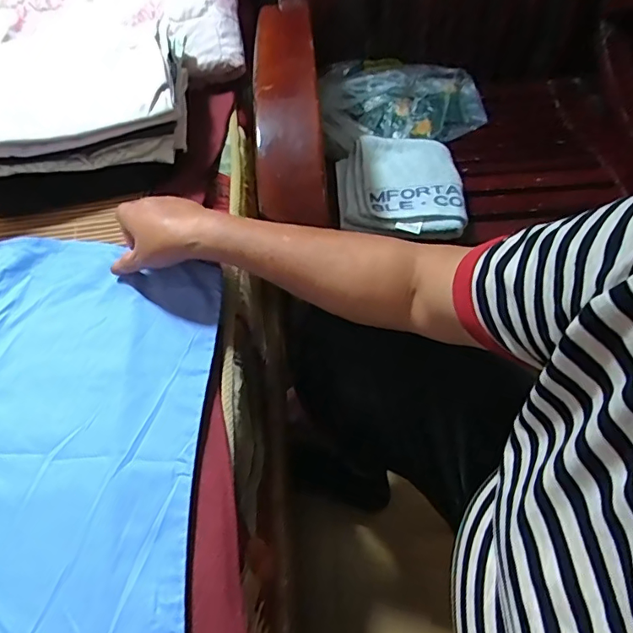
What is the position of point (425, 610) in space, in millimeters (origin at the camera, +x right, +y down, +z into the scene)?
(163, 438, 756)

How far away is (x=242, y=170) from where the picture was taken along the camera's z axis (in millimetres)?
680

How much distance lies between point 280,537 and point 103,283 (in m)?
0.358

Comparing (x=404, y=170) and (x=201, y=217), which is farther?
(x=404, y=170)

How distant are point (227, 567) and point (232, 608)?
31 mm

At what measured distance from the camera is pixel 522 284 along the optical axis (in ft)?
1.123

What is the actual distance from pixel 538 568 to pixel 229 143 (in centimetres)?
61.0

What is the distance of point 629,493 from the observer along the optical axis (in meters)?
0.257

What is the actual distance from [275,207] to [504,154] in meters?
0.474

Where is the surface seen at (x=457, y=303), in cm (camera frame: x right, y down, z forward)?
(10.9, -1.0, 39.0)

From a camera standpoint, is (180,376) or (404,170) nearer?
(180,376)

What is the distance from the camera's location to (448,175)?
731 millimetres

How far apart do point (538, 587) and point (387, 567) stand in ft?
1.782

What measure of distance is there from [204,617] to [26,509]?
184 millimetres

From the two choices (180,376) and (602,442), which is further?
(180,376)

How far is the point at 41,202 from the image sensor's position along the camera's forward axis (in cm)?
62.5

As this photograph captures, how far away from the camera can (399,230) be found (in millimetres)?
701

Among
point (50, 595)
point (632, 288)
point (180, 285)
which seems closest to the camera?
point (632, 288)

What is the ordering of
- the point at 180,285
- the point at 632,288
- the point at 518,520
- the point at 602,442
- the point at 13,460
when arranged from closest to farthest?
the point at 632,288, the point at 602,442, the point at 518,520, the point at 13,460, the point at 180,285

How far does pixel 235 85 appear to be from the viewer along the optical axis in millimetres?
734

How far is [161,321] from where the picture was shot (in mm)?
541

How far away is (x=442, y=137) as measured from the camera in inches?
34.38

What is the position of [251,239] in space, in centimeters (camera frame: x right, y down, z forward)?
(-6.1, -7.2, 47.2)
